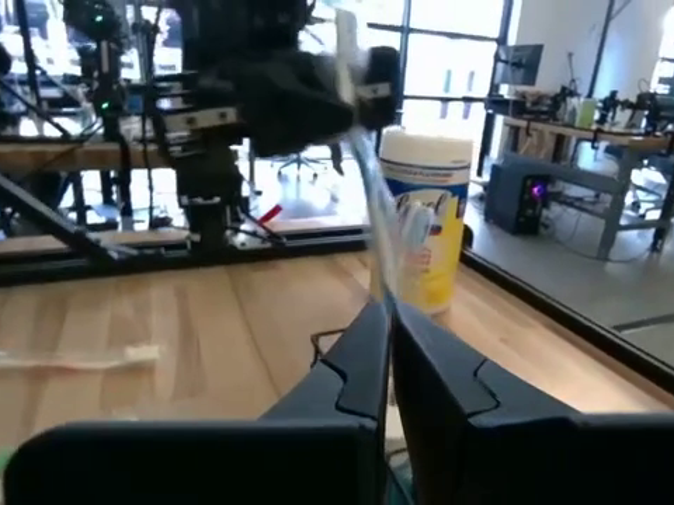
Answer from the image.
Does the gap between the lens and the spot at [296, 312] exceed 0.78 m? no
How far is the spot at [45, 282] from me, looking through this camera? 0.579 m
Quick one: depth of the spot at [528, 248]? 3.153 m
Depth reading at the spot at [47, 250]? 0.626 m
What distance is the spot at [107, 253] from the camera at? 0.599 m
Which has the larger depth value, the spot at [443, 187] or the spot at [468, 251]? the spot at [468, 251]
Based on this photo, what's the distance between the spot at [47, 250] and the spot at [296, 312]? 0.362 m
